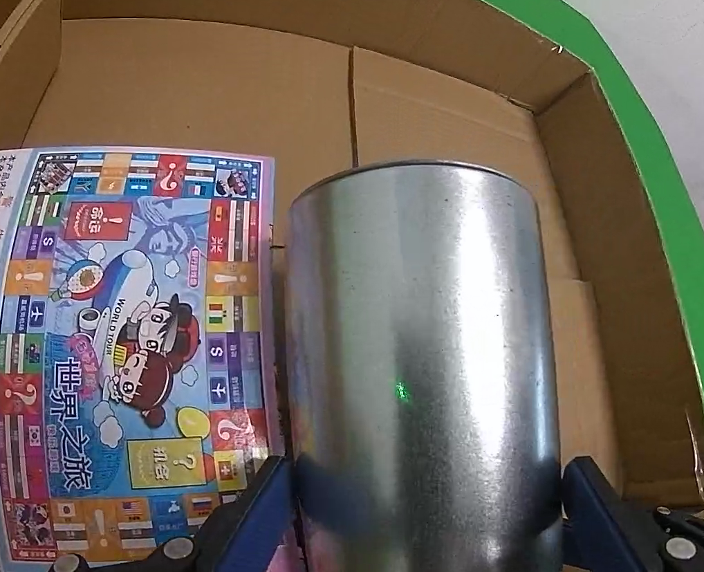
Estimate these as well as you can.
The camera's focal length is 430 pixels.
Question: In three-dimensional space, how far apart are pixel (130, 351) and the colourful board-game box seen at (106, 373) in cm? Format: JSON
Answer: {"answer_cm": 1.0}

Question: Find the distance between the open cardboard box seen at (424, 10) and the camera. (in cm) Format: JSON
Answer: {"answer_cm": 24.2}

Question: depth from camera for the colourful board-game box seen at (106, 373)
(in cm) Format: JSON
Answer: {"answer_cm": 11.2}

Question: In the actual world, pixel (263, 382) is how far from the open cardboard box seen at (424, 10) in cm? Format: JSON
Answer: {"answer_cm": 25.3}

Question: What's the range from the camera to pixel (263, 382) in cm? Format: JSON
Answer: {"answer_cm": 13.0}

Question: What distance is pixel (253, 173) from the camera at in cm? Format: JSON
Answer: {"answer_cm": 15.7}

Question: How much more distant from the viewpoint is pixel (680, 333) than pixel (130, 351) in cm? Format: JSON
Answer: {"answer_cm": 7.8}

